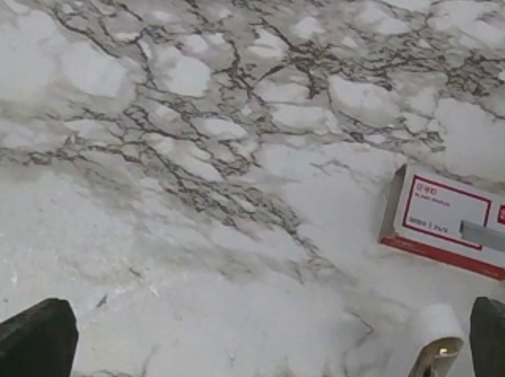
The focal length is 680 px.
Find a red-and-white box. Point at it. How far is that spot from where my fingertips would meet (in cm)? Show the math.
Where the fingertips would meet: at (270, 314), depth ≈ 14.9 cm
Red-and-white box: at (452, 223), depth ≈ 33.3 cm
Ahead = object depth − fingertip depth = 33.3 − 14.9 = 18.4 cm
Right of the fingertips ≈ 8.0 cm
Down from the fingertips ≈ -2.1 cm
Distance = √(ahead² + right² + down²) = √(18.4² + 8.0² + (-2.1)²) = 20.2 cm
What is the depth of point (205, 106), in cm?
33.6
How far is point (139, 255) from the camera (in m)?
0.316
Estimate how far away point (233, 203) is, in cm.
33.0
